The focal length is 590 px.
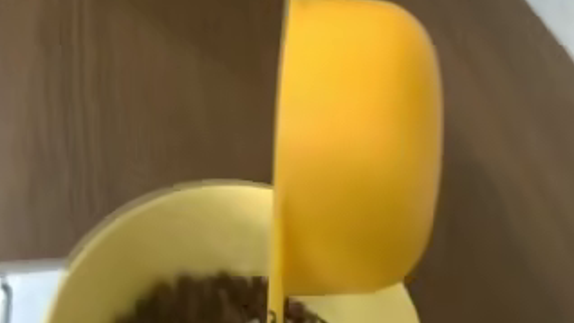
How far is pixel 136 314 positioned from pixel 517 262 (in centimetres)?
22.2

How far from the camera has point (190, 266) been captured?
0.776 ft

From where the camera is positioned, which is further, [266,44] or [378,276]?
[266,44]

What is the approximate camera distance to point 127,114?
0.354 meters

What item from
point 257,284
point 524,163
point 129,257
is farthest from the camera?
point 524,163

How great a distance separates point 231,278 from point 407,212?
15.8cm

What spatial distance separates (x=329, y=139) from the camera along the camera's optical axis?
3.71 inches

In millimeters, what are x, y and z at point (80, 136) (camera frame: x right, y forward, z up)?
(-118, 335, 15)

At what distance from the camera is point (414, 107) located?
9.8 cm

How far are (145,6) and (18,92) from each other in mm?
123

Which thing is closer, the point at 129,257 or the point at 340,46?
the point at 340,46

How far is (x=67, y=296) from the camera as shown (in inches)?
7.34

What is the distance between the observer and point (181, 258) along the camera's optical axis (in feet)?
0.762

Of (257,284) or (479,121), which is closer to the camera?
(257,284)

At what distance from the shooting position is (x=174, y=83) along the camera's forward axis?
1.244 ft

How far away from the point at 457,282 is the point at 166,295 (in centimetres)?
16.6

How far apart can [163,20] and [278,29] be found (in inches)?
3.40

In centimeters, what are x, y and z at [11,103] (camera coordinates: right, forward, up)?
(-16.2, 34.1, 3.4)

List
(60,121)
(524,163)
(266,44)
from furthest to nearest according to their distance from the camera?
1. (266,44)
2. (524,163)
3. (60,121)

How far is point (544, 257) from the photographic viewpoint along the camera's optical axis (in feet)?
1.130

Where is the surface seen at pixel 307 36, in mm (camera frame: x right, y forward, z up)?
(3, 98, 21)

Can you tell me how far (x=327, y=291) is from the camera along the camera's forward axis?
4.18 inches

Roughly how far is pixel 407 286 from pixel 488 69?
0.227 metres
